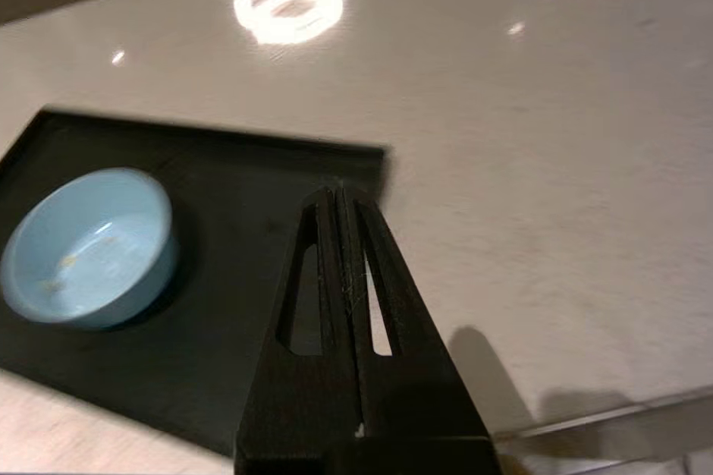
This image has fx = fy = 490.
Q1. Estimate the light-blue dish's real width, not how big it looks in the image. (in cm) Answer in a sentence.
A1. I'd put it at 12.9 centimeters.

Q2. distance from camera to the light-blue dish, in cm? Answer in a sentence.
A2. It's about 40.3 centimeters away.

